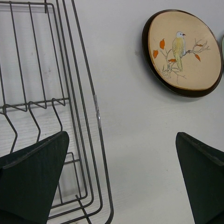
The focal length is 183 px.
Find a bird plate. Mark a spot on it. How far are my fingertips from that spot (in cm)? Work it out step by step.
Where the fingertips would meet: at (121, 135), depth ≈ 14.9 cm
Bird plate: at (182, 46), depth ≈ 43.0 cm
Forward = object depth - fingertip depth = 43.0 - 14.9 = 28.1 cm
Right of the fingertips ≈ 13.2 cm
Down from the fingertips ≈ -17.8 cm
Straight-line distance = √(forward² + right² + down²) = √(28.1² + 13.2² + (-17.8)²) = 35.8 cm
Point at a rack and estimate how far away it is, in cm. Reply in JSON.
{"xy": [81, 93], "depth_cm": 34.9}
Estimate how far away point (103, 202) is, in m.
0.326
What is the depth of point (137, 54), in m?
0.408
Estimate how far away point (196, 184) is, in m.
0.105
